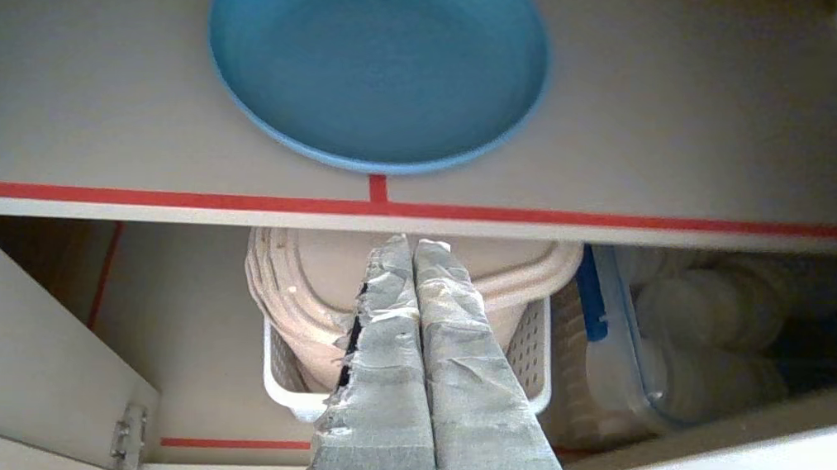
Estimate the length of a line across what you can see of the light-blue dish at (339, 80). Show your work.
True span ≈ 18.3 cm
Edge pixels: (223, 80), (544, 80)
Span in pixels = 544 - 223 = 321 px
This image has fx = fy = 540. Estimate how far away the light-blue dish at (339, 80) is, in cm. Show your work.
Distance = focal length × true span / span in pixels = 540 × 18.3 / 321 = 30.8 cm
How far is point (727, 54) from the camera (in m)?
0.366
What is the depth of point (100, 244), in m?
0.710
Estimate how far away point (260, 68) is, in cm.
30.9
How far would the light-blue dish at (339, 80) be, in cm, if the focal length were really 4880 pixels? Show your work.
Distance = focal length × true span / span in pixels = 4880 × 18.3 / 321 = 278.2 cm
